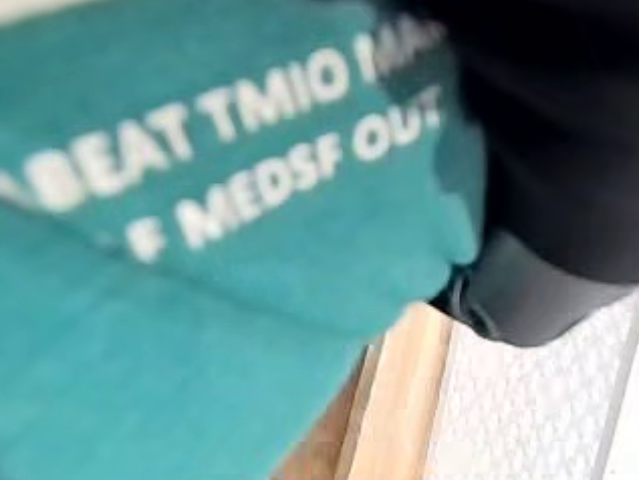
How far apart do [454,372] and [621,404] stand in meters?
0.121

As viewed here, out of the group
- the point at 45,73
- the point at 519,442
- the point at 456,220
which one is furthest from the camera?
the point at 519,442

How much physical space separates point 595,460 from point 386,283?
0.392 m

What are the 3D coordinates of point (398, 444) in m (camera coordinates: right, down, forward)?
(0.059, 0.150, 0.462)

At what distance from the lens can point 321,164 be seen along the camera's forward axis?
0.062 m

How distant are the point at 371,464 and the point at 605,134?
1.392 ft

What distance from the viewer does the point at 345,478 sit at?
43.5cm

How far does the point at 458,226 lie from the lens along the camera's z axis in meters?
0.075

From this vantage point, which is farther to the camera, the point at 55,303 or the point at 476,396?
the point at 476,396

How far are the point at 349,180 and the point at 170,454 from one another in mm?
35

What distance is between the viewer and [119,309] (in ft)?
0.186

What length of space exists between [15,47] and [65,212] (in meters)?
0.014

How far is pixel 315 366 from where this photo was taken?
0.075 meters

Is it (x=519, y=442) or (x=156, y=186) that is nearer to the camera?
(x=156, y=186)

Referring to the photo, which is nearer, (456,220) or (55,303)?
(55,303)

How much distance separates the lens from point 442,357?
18.68 inches

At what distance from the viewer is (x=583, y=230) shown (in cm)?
6.8

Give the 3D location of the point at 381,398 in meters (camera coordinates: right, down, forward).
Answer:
(0.044, 0.110, 0.433)

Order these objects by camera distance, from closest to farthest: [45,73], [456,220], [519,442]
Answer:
[45,73] → [456,220] → [519,442]

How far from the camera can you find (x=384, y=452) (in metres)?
0.452

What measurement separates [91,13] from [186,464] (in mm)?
48

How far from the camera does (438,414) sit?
0.483 metres

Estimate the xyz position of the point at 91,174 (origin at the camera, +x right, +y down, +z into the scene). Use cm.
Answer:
(-1.9, -0.6, 5.1)
